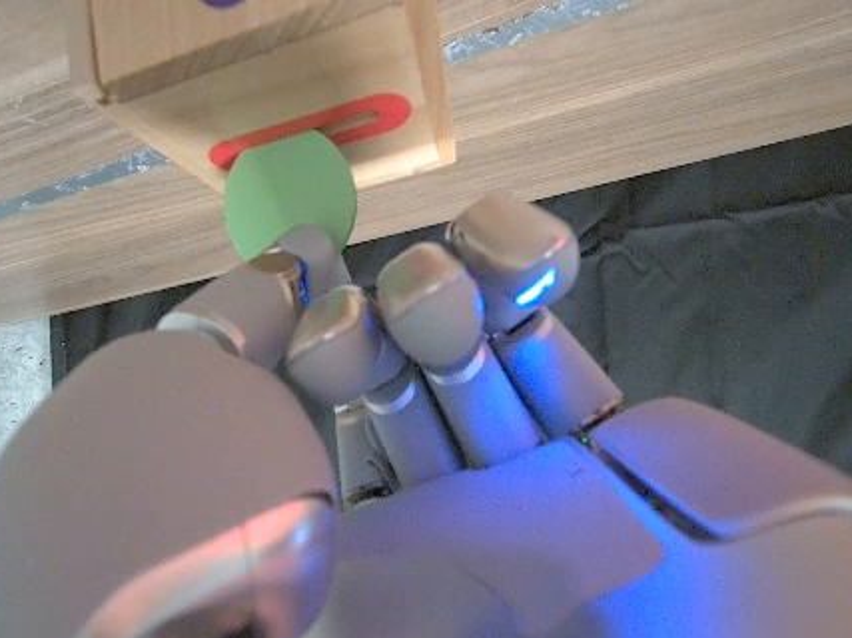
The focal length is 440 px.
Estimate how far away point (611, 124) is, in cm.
35.3
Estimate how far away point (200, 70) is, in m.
0.110
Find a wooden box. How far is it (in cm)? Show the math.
Location: (274, 74)
Edge pixels: (82, 96), (447, 96)
Size in the image = 447 - 82 = 365 px
Real size ≈ 10.2 cm
Distance = focal length * real size / size in the image = 440 * 10.2 / 365 = 12.3 cm
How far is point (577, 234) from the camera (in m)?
0.495
